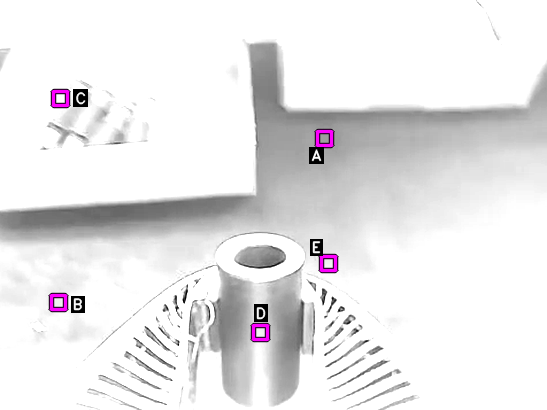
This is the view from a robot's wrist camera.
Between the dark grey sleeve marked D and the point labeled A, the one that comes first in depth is the dark grey sleeve marked D.
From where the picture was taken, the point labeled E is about 296 mm away.
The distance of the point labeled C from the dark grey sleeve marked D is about 295 mm.
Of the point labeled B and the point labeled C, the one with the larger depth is the point labeled C.
